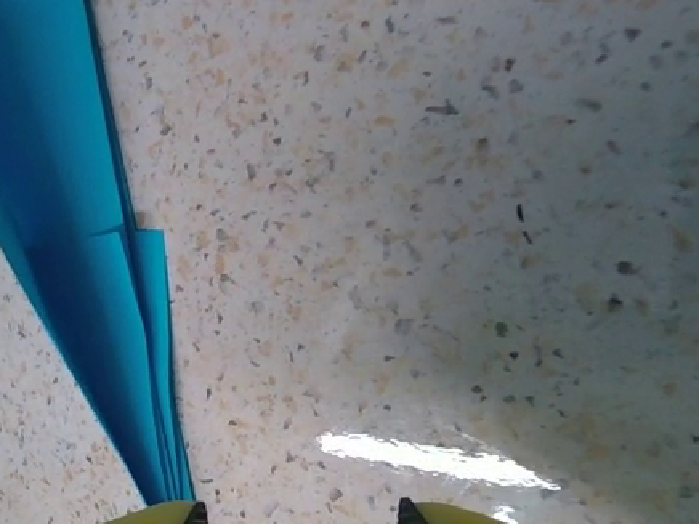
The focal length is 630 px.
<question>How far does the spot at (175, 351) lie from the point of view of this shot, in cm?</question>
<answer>14.7 cm, roughly.</answer>
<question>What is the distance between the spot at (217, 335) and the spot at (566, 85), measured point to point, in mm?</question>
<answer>They're about 86 mm apart.</answer>
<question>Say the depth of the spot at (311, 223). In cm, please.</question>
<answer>12.4 cm from the camera.</answer>
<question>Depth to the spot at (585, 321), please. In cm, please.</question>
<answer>Looks like 10.0 cm.</answer>
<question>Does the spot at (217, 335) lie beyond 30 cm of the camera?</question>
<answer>no</answer>
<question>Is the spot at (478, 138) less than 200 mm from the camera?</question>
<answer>yes</answer>
